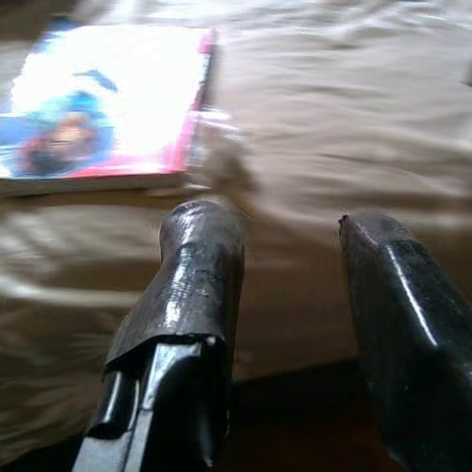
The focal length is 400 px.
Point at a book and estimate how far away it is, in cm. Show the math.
Pixel: (103, 102)
Opposite edges: (4, 105), (196, 117)
Span in pixels = sqrt((196 - 4)^2 + (117 - 105)^2) = 192 px
True span: about 15.2 cm
Depth = focal length * true span / span in pixels = 400 * 15.2 / 192 = 31.7 cm
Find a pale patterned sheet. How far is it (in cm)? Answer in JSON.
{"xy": [352, 102], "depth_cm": 33.9}
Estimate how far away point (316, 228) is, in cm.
27.5
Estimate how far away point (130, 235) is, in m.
0.263
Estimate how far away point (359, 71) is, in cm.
36.8
